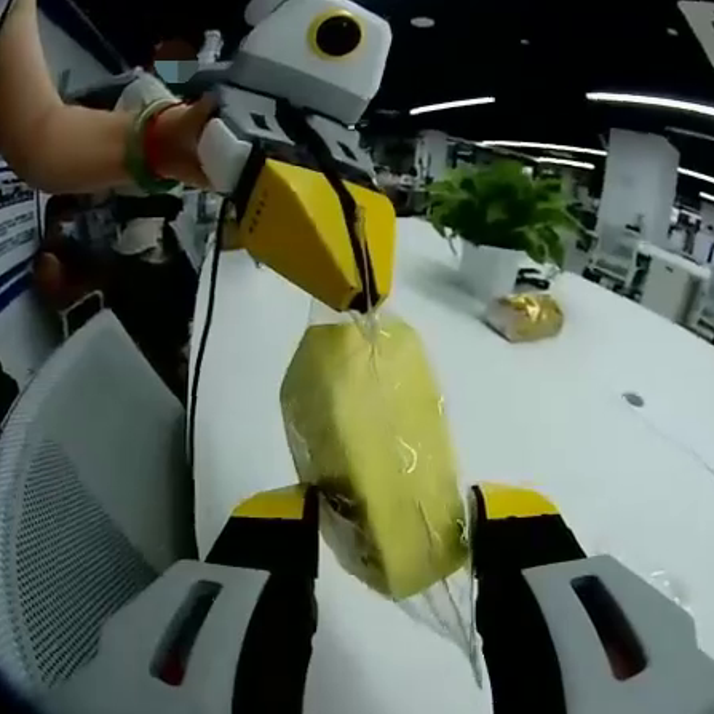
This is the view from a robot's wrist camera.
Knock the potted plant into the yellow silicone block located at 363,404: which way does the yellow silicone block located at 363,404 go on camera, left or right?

left

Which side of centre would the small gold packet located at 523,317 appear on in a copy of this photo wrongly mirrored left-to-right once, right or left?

left

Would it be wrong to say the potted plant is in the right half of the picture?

no

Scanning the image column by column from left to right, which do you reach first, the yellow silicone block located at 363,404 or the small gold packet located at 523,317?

the yellow silicone block

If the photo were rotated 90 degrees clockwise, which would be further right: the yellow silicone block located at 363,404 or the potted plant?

the potted plant

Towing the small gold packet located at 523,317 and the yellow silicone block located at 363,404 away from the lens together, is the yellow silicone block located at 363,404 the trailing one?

yes

